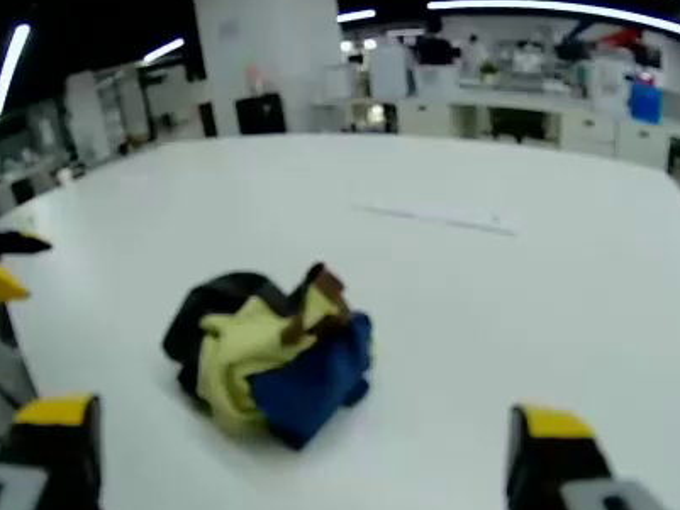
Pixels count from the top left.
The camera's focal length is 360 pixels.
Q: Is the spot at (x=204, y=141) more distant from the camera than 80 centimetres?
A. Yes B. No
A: A
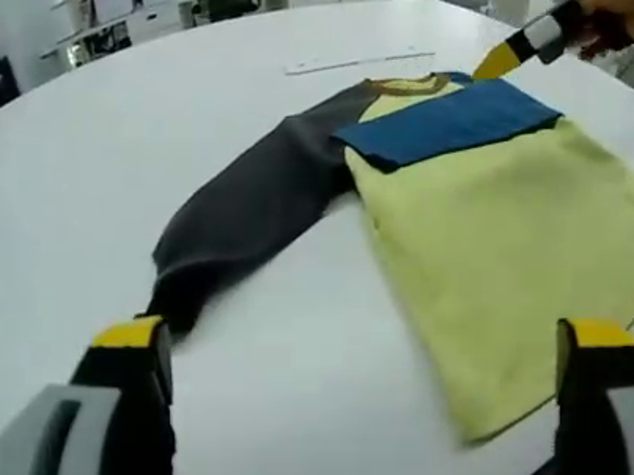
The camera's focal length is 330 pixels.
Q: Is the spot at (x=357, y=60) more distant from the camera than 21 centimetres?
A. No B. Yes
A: B
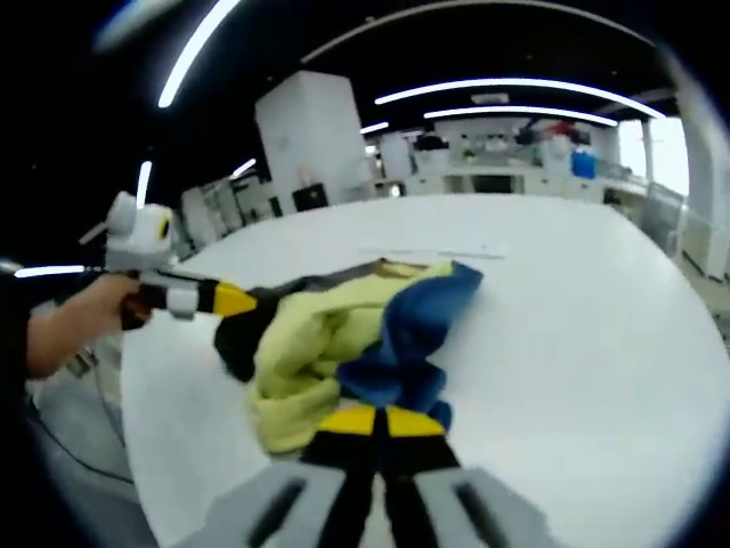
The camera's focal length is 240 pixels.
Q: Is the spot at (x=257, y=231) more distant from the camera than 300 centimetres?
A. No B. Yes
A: A
